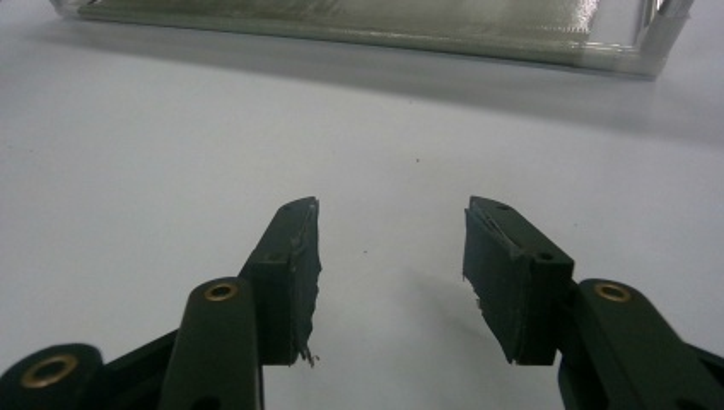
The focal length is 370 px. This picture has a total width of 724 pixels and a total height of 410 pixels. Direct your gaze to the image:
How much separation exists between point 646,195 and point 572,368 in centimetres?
10.4

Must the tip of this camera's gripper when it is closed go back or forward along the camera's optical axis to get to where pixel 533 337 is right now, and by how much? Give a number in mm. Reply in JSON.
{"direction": "back", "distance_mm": 40}

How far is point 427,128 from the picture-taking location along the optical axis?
0.586 ft

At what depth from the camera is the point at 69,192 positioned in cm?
19.9

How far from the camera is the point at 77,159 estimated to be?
0.706ft

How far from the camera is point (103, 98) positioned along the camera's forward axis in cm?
25.3

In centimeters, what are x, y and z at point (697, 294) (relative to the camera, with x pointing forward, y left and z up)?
(11.5, -10.5, -2.8)

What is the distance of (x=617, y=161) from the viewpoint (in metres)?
0.149

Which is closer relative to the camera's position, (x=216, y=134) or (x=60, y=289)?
(x=60, y=289)

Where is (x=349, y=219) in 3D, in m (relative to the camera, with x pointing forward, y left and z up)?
(0.155, 0.005, -0.006)

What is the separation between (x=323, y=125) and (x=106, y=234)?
0.117 metres

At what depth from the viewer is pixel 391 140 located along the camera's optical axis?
0.178 metres

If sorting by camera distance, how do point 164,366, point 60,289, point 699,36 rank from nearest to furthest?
point 164,366 < point 60,289 < point 699,36

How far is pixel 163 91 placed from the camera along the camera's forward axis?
0.244 meters

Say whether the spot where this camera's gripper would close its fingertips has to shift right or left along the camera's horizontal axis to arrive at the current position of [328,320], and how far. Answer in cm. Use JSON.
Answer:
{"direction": "left", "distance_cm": 2.0}

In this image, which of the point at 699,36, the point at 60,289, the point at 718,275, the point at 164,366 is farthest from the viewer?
the point at 699,36

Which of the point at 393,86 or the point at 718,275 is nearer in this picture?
the point at 718,275

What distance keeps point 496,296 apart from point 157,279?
13.7 centimetres

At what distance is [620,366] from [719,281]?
0.331ft

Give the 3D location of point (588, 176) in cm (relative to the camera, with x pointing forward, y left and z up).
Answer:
(14.7, -9.0, 1.1)

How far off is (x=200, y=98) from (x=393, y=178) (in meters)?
0.143

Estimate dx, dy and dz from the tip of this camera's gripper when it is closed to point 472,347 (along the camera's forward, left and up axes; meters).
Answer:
(0.005, -0.026, -0.039)

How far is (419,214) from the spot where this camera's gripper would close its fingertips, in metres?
0.041

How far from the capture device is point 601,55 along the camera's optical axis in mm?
175

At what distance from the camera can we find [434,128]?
0.178 m

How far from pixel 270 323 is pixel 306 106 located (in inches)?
6.23
